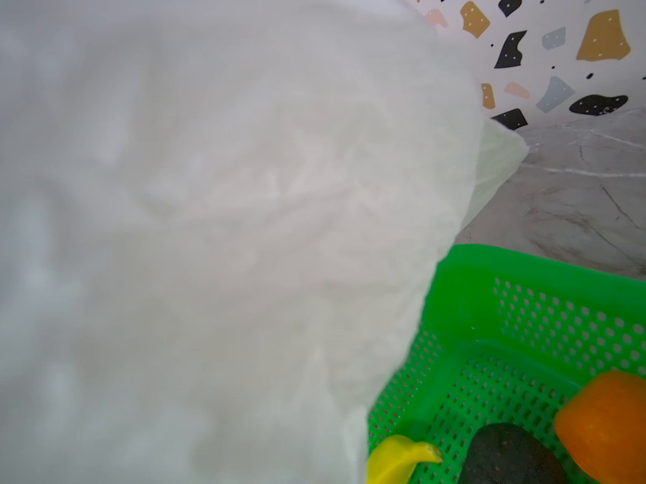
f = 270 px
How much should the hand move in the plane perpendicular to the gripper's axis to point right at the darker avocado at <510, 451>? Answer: 12.3 centimetres to the right, then 9.9 centimetres down
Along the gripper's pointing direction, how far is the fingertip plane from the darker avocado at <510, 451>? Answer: 3.5 centimetres
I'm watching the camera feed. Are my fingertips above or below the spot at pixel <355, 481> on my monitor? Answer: above
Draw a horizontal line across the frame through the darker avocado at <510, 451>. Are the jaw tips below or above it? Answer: above
